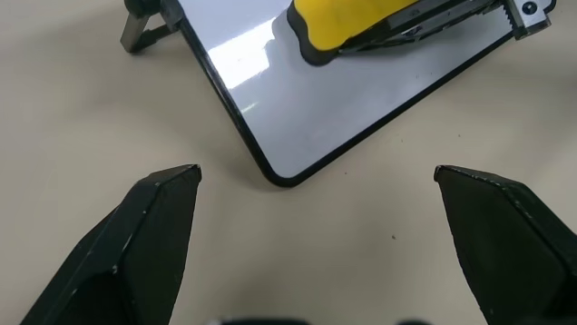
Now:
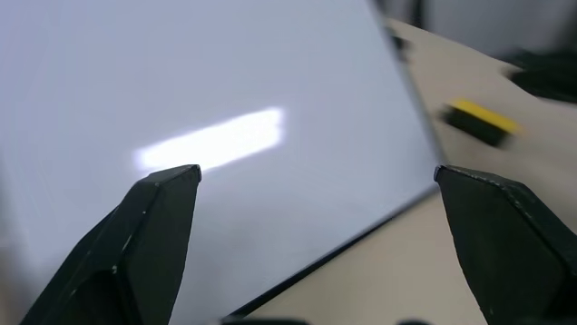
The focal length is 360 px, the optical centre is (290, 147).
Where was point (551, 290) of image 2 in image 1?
on the gripper
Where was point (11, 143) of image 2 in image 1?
out of view
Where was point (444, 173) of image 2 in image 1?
on the gripper
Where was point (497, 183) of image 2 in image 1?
on the gripper
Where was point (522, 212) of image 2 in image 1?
on the gripper
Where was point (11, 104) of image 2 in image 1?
out of view
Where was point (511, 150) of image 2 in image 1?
out of view
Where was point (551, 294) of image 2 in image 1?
on the gripper
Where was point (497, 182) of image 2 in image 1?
on the gripper
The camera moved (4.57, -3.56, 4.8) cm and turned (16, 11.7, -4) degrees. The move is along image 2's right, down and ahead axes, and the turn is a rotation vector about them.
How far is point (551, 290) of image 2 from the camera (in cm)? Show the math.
Same point in image 1: it moves with the camera, so can't triangulate
Depth by eye: about 6.1 cm
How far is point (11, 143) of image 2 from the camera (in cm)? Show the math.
Same point in image 1: out of view, so can't triangulate
Depth by eye: about 13.5 cm
